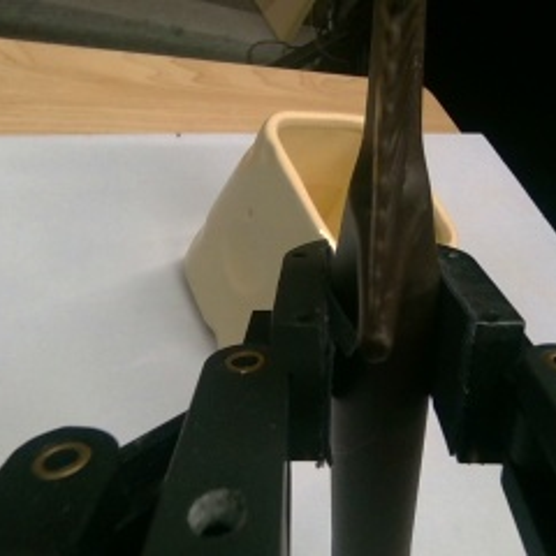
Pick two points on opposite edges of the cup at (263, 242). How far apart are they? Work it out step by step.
Real size ≈ 12.2 cm
Edges: (211, 329), (340, 115)
Size in pixels = sqrt((340 - 211)^2 + (329 - 115)^2) = 250 px
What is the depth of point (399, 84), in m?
0.079
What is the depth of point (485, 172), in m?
0.544
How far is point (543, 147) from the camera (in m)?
1.210
